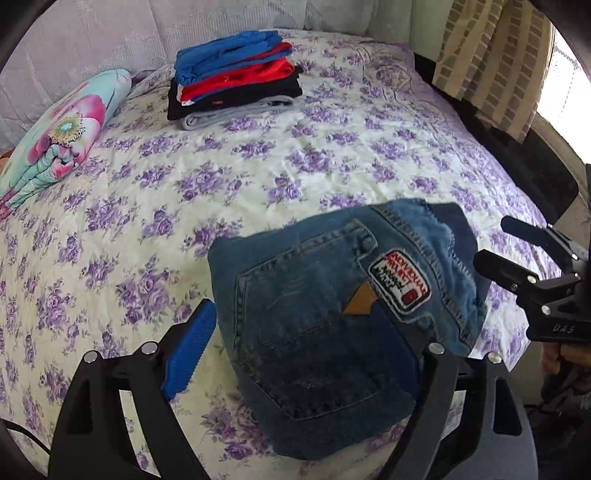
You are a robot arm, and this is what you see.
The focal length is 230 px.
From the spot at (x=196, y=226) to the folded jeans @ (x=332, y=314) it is 18.1 centimeters.
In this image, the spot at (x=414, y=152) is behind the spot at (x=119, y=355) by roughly 20.7 centimeters.
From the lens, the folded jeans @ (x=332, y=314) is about 13.8 centimeters away.
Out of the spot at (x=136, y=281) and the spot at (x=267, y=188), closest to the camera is the spot at (x=136, y=281).
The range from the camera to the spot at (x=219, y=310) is 15.9 centimeters.
